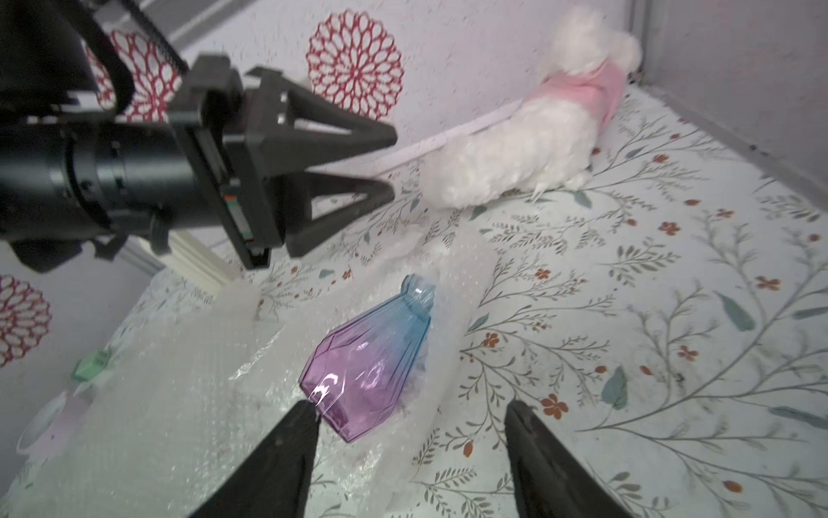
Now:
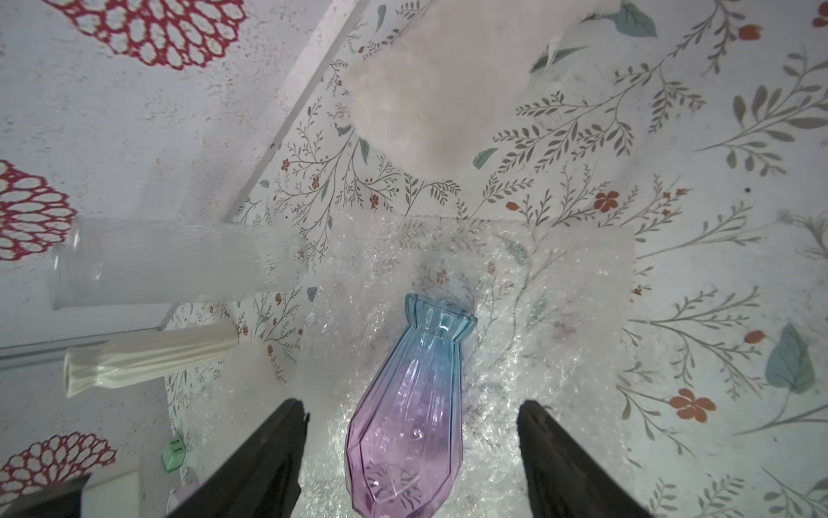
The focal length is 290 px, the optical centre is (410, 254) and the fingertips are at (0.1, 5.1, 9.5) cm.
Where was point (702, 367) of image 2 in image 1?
[567, 382]
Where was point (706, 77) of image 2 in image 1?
[609, 233]
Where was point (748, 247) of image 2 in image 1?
[609, 318]
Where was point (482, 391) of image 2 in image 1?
[421, 369]
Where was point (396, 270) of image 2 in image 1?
[396, 274]
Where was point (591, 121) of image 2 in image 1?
[548, 233]
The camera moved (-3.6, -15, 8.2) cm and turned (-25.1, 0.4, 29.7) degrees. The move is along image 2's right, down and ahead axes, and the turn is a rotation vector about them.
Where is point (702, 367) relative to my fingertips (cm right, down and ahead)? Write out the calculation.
Same point in image 1: (567, 382)
Lens distortion: small
With the camera's turn undone = (567, 382) rotated by (25.1, -0.4, -29.7) degrees = (569, 164)
Parallax in y = 164 - 367 = -203 px
Pixels from centre = 164 - 254 = -90 px
Depth = (focal length * move down - pixels from centre * move ahead) / parallax = (290 * (-15) - (-90) * 8.2) / (-203) = (-4350 - (-738)) / (-203) = -3612 / (-203) = 17.8 cm
Right of the camera ~ 18.0 cm
Down from the camera ~ 6.5 cm
Offset = (right, down, depth) - fingertips = (18.0, 6.5, 17.8) - (0.1, 5.1, 9.5) = (17.9, 1.4, 8.3) cm
Between the fingers? no
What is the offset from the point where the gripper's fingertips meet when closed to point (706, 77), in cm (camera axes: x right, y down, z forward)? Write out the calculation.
Same point in image 1: (609, 233)
Lens distortion: small
With the camera's turn undone = (609, 233) rotated by (25.1, -0.4, -29.7) degrees = (571, -30)
Parallax in x = 571 - 706 = -135 px
Pixels from centre = 571 - 410 = 161 px
Depth = (focal length * move right - pixels from centre * move ahead) / parallax = (290 * (-3.6) - 161 * 8.2) / (-135) = (-1044 - 1320.2) / (-135) = -2364.2 / (-135) = 17.5 cm
Right of the camera ~ 18.0 cm
Down from the camera ~ -10.0 cm
Offset = (right, down, depth) - fingertips = (18.0, -10.0, 17.5) - (0.1, 5.1, 9.5) = (17.9, -15.1, 8.0) cm
Between the fingers? no
